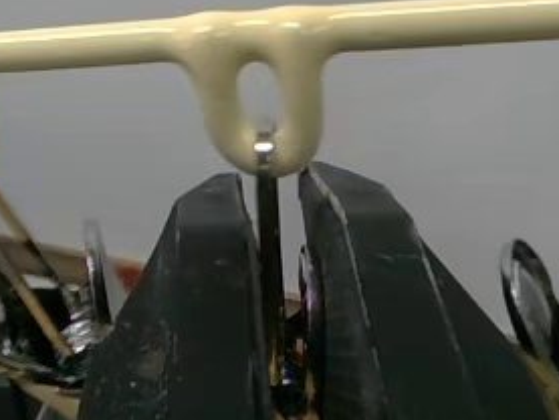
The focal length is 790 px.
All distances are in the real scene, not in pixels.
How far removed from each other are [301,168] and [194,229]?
2.1 centimetres

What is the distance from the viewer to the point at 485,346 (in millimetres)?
70

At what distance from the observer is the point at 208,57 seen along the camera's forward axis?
0.086 meters

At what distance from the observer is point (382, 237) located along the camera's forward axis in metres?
0.081

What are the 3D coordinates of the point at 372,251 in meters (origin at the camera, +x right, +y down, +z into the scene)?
(0.009, 0.004, 0.078)

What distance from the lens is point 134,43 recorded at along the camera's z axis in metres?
0.089

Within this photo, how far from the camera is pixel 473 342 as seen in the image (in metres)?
0.070

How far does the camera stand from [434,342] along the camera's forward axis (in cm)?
6.9

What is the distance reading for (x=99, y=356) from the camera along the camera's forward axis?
0.072 m

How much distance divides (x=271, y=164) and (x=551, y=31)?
0.035 m

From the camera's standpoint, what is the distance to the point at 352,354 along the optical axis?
0.239ft

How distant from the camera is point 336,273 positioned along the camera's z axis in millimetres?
81

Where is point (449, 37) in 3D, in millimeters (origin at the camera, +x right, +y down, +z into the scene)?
(19, -20, 89)

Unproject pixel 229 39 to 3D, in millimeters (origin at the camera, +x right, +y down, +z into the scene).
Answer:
(-6, -19, 85)
